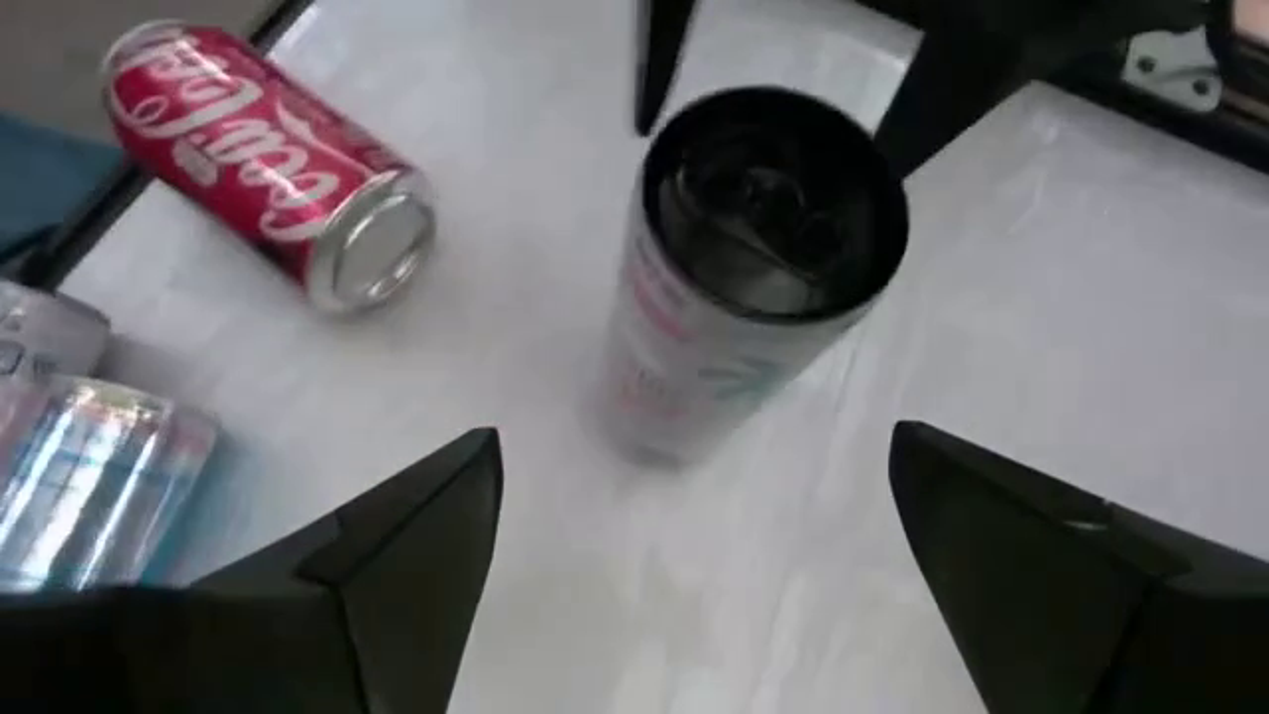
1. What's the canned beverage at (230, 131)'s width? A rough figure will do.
56 millimeters
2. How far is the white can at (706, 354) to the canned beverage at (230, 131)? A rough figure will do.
199 millimeters
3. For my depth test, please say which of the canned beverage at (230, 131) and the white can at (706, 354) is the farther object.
The canned beverage
